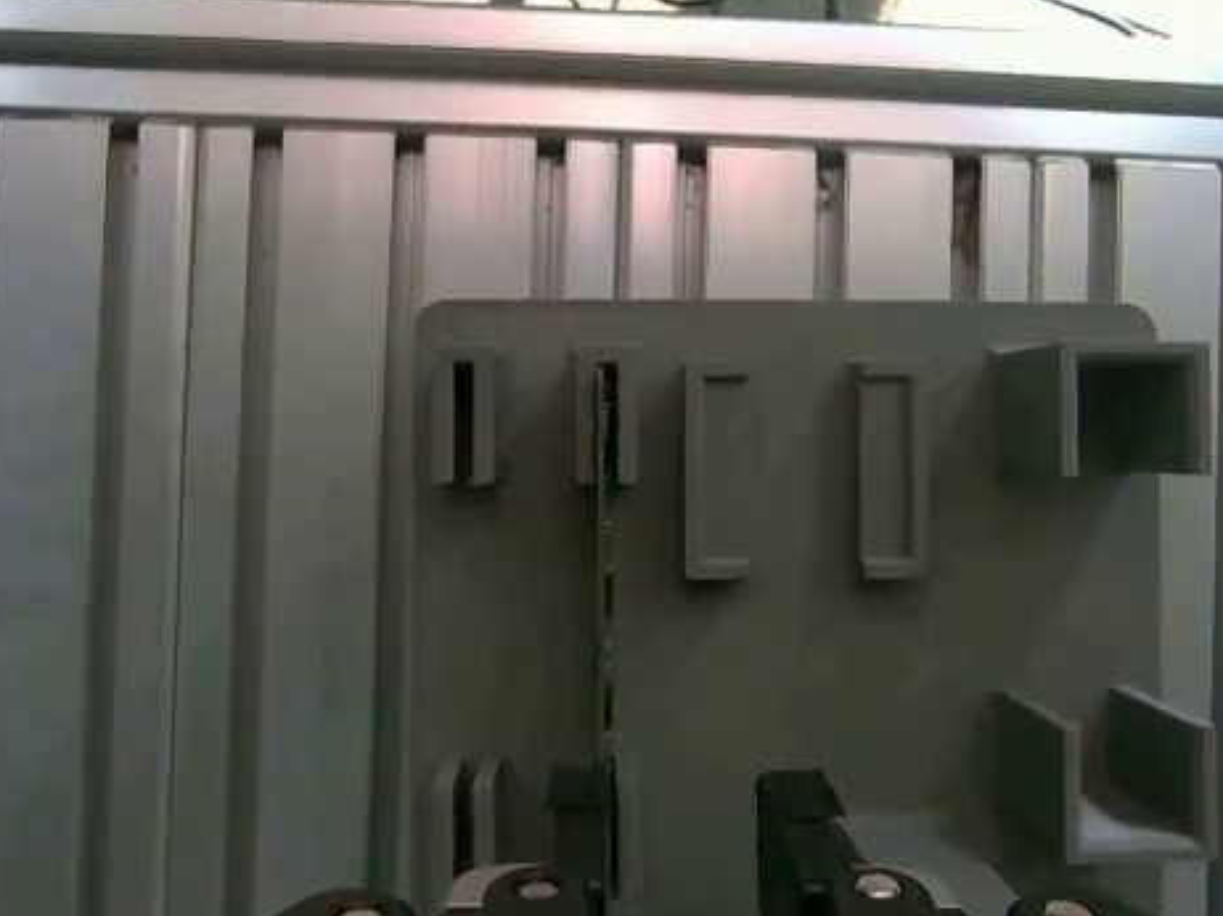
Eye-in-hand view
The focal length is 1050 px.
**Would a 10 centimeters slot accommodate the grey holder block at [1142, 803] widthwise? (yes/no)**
Yes.

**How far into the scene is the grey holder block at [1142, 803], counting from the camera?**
271 millimeters.

